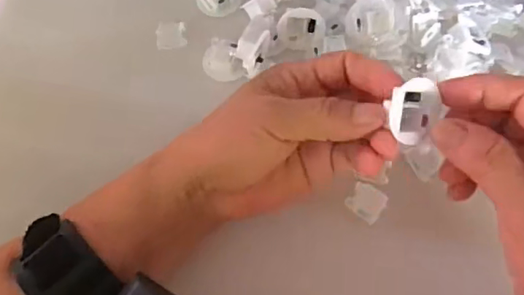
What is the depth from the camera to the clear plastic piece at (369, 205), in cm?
32.4
